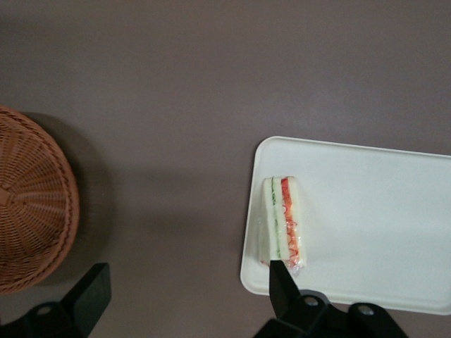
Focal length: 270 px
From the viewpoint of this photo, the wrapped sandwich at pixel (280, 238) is 40.8 cm away.
